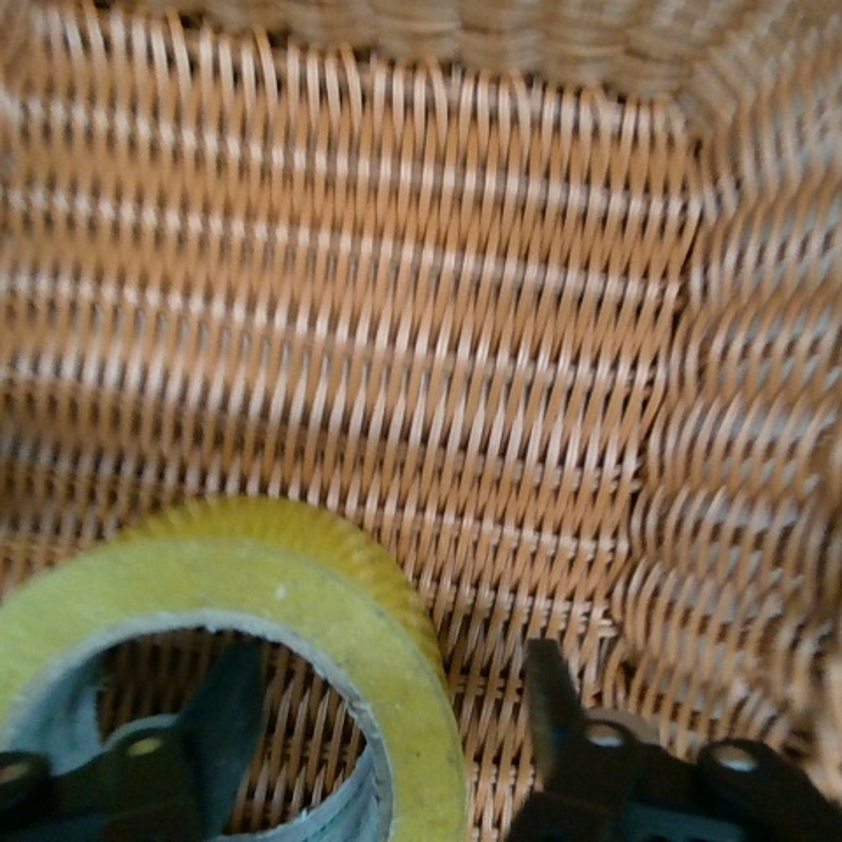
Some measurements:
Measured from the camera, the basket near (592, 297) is 17.2 centimetres away.
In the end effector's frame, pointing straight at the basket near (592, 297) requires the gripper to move up.
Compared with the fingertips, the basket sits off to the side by 5.0 centimetres right.
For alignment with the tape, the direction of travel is left.
